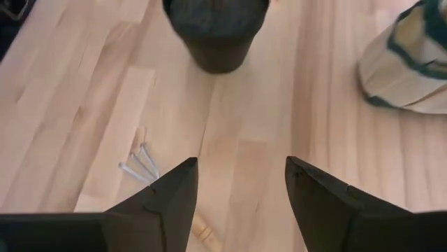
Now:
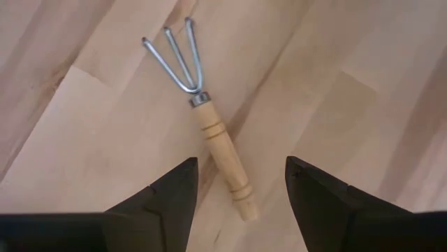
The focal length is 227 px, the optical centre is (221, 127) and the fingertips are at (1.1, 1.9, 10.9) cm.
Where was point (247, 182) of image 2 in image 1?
[204, 225]
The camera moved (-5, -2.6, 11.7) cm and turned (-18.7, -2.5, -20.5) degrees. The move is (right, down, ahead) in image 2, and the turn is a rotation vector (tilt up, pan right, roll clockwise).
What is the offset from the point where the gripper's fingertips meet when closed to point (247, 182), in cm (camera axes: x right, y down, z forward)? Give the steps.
Same point in image 1: (204, 225)
Lens distortion: small
Corrected for the turn = (204, 225) rotated by (18.7, 2.5, 20.5) degrees = (197, 137)
Shift in x = 197 - 247 = -50 px
Pixels from centre = 197 - 221 = -24 px
Depth = (focal length * move right - pixels from centre * move ahead) / shift = (227 * (-5) - (-24) * 11.7) / (-50) = (-1135 - (-280.8)) / (-50) = -854.2 / (-50) = 17.1 cm
Right of the camera = (x - centre x) * depth / focal length = (247 - 221) * 17.1 / 227 = 2.0 cm
Down from the camera = (y - centre y) * depth / focal length = (182 - 127) * 17.1 / 227 = 4.1 cm
From the fingertips = (right, down, depth) - fingertips = (2.0, 4.1, 17.1) - (1.1, 1.9, 10.9) = (0.9, 2.2, 6.2) cm
Is that point where the fingertips would close? no
